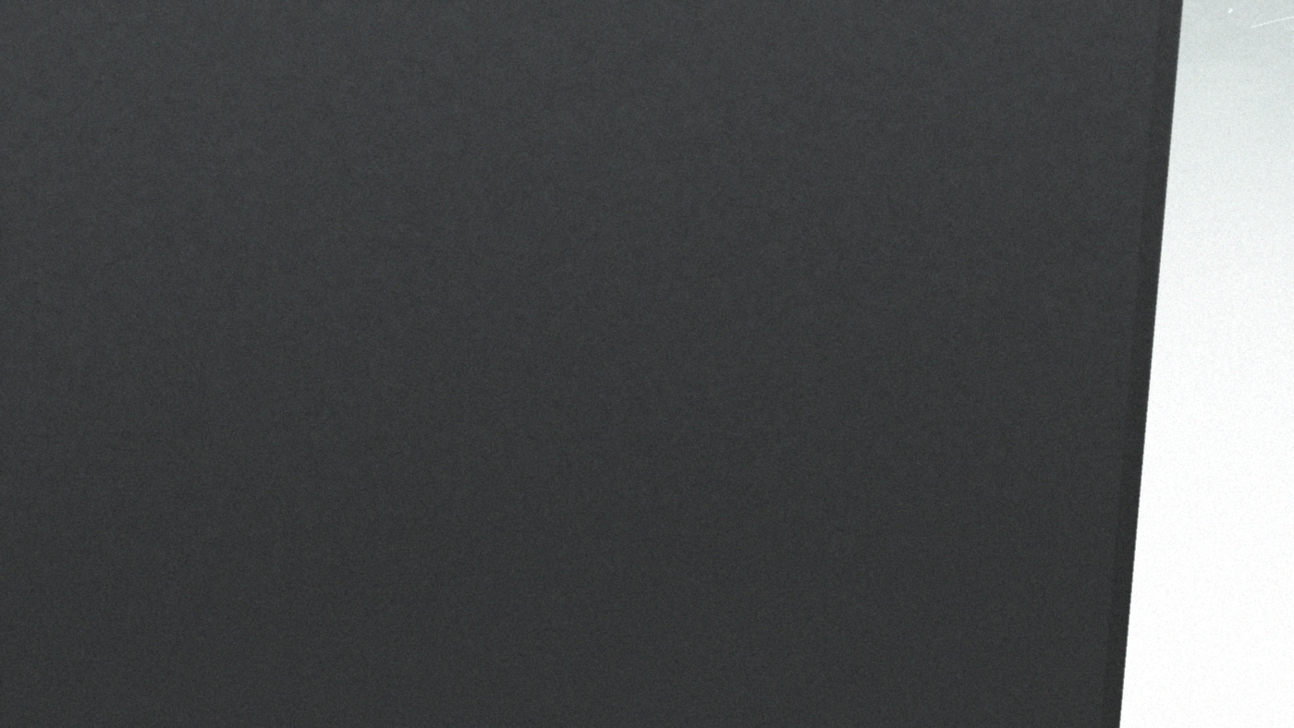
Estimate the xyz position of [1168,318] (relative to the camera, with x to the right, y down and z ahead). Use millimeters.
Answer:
(174, -15, 1078)

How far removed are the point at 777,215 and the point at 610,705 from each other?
0.236 feet

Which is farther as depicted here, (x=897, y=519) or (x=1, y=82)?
(x=897, y=519)

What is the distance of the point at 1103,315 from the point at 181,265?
0.101m

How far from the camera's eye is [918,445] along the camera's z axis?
0.365 m

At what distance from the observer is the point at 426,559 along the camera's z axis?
37.7 cm

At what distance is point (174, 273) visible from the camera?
0.356 metres

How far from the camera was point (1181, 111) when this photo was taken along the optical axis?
1192 millimetres

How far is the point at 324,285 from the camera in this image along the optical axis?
0.356 m

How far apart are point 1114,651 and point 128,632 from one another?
11.8 cm

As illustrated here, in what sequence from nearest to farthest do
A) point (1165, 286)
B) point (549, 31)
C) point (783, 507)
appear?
point (549, 31)
point (783, 507)
point (1165, 286)

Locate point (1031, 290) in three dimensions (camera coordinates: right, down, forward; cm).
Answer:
(4.2, -0.8, 35.3)

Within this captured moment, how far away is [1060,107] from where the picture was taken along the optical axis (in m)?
0.340

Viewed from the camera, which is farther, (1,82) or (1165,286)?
(1165,286)

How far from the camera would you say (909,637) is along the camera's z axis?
14.99 inches

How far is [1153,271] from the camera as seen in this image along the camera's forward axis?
1.182 feet

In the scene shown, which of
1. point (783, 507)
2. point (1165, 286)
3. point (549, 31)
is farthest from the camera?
point (1165, 286)

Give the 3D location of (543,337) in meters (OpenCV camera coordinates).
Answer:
(-0.011, -0.003, 0.359)

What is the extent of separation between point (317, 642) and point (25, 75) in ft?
0.265

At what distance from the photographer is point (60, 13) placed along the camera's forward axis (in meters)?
0.338

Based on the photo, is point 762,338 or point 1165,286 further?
point 1165,286

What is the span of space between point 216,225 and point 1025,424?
3.65 inches

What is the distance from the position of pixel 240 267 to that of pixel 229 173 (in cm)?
1.2
